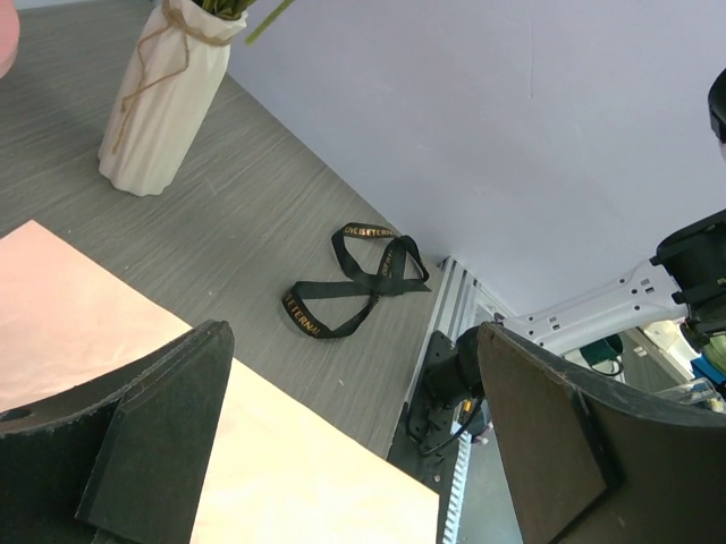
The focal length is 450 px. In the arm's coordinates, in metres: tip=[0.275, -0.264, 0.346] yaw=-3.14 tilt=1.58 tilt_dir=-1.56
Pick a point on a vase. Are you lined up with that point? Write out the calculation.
Vase: pixel (177, 67)
Where the gripper would land if lowered straight down: (121, 514)
Offset right in the picture ~ -0.099 m (measured in the arm's xy plane; from this camera angle, the point appears right of the landing spot)
Offset up in the picture ~ 0.318 m
Picture right, in the arm's axes = (cos(yaw), sin(yaw)) = (cos(-3.14), sin(-3.14)) = (-1.000, -0.002)
Picture up, in the arm's axes = (-sin(yaw), cos(yaw)) = (0.002, -1.000)
Move = offset right * picture right + offset up * picture up = -0.099 * (-1.000, -0.002) + 0.318 * (0.002, -1.000) = (0.100, -0.318) m
Target = tip + move = (0.275, -0.264) + (0.100, -0.318) = (0.375, -0.582) m
Distance to move = sqrt(0.100**2 + (-0.318)**2) = 0.333 m
Lined up (within 0.02 m)? 0.333 >= 0.02, so no
